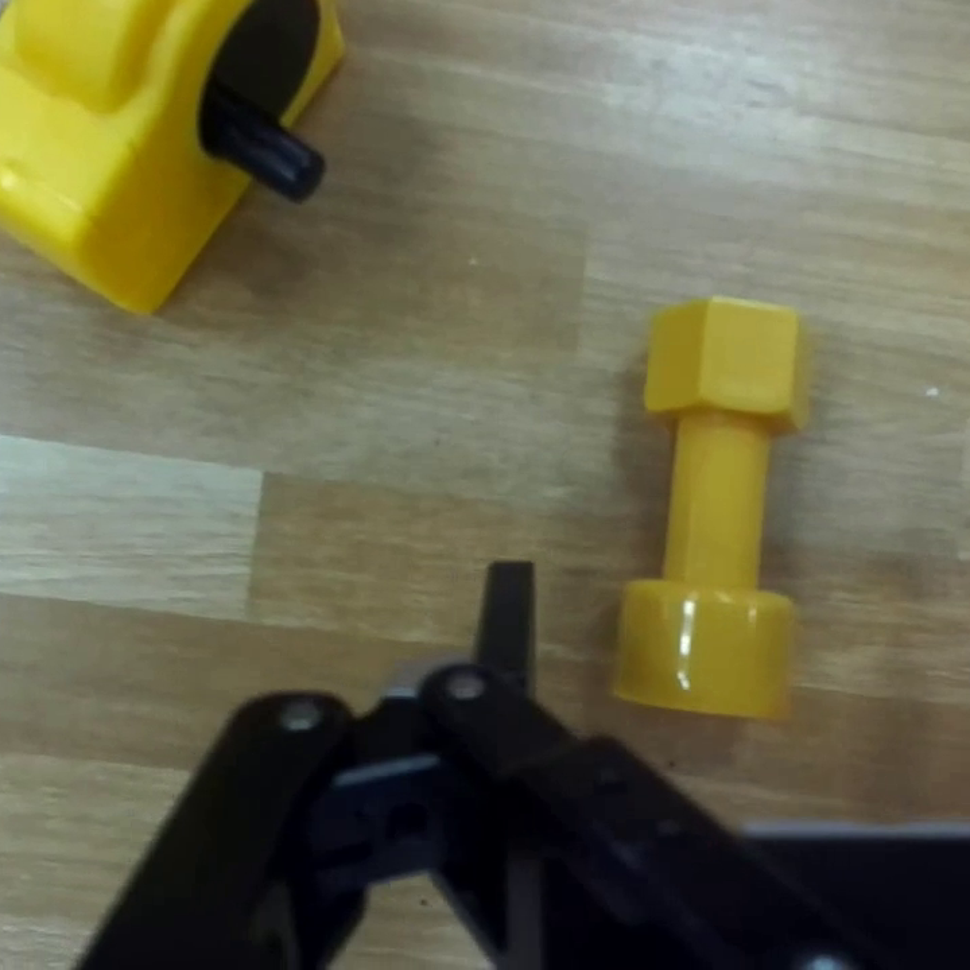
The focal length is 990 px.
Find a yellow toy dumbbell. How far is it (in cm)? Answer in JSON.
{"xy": [706, 628], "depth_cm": 15.7}
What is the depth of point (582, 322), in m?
0.184
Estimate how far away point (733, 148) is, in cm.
18.9
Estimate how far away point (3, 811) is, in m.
0.170
